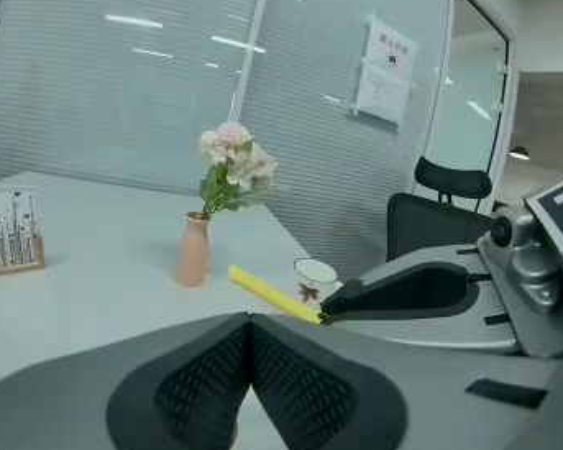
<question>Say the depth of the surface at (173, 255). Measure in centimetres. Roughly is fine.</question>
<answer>roughly 52 centimeters</answer>
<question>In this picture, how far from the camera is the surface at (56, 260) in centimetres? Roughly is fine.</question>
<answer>roughly 36 centimeters</answer>
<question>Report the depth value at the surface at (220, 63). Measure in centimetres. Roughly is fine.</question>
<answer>roughly 80 centimeters</answer>
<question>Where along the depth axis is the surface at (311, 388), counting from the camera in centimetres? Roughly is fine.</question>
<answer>roughly 7 centimeters</answer>
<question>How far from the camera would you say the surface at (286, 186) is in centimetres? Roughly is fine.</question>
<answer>roughly 111 centimeters</answer>
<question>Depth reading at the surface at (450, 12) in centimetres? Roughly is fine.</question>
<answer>roughly 103 centimeters</answer>
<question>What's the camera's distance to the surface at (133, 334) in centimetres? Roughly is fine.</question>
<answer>roughly 30 centimeters</answer>
